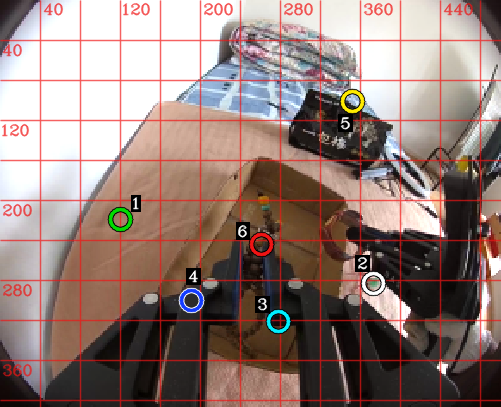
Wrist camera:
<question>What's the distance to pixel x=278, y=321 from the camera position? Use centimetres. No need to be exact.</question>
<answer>around 7 cm</answer>
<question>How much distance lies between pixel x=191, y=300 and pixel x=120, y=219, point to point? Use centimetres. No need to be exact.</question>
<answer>around 25 cm</answer>
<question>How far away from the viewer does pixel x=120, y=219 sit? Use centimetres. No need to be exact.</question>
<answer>around 24 cm</answer>
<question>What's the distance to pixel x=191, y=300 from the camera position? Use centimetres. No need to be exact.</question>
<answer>around 7 cm</answer>
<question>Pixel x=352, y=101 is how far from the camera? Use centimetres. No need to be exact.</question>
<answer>around 101 cm</answer>
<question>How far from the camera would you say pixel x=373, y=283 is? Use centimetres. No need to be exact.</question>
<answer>around 26 cm</answer>
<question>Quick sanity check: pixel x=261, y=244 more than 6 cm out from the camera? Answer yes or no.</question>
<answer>yes</answer>
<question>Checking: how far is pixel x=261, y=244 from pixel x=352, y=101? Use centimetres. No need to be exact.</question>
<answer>around 127 cm</answer>
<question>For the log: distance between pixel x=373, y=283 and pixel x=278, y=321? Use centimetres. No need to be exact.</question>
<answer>around 30 cm</answer>
